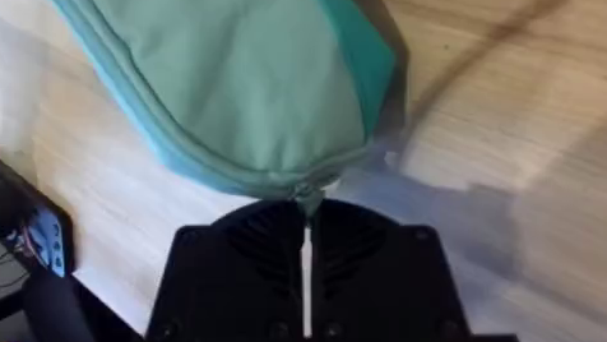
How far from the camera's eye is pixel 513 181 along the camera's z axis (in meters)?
0.184

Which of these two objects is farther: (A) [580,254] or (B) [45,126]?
(B) [45,126]

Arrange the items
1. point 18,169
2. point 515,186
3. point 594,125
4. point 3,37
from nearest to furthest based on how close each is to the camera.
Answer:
point 594,125
point 515,186
point 3,37
point 18,169

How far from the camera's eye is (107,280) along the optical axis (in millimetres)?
412

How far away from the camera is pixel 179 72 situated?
0.575ft

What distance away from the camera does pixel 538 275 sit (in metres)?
0.189

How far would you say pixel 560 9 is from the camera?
0.158 meters

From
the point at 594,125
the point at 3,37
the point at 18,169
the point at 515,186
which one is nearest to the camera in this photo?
the point at 594,125

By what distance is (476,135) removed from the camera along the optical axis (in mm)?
187

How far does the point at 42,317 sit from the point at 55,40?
1760 millimetres

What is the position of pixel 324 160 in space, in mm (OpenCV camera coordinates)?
(9, -4, 189)

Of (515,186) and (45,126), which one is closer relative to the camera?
(515,186)

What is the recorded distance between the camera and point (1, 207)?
439mm

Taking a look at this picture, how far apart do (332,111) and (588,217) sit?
0.103 m

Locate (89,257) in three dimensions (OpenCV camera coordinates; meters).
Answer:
(-0.191, 0.077, 0.418)

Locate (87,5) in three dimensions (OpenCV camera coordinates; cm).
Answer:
(-8.0, -6.1, 17.2)

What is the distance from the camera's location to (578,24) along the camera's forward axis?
0.513 ft

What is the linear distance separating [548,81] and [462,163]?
46mm

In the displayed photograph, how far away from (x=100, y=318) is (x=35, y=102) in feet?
4.694

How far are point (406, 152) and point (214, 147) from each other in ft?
0.277

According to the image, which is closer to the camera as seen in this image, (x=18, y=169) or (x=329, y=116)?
(x=329, y=116)

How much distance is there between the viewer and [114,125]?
33.4cm

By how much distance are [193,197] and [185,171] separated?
131 mm
